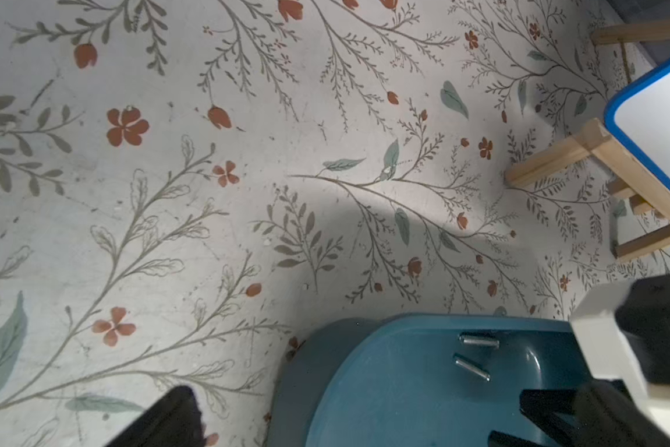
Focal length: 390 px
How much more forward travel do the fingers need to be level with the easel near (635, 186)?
18.1 cm ahead.
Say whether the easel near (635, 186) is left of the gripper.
no
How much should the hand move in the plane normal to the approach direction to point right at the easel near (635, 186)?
Move 17.7 cm to the right and 3.8 cm down.
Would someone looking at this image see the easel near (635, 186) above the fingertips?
Yes.
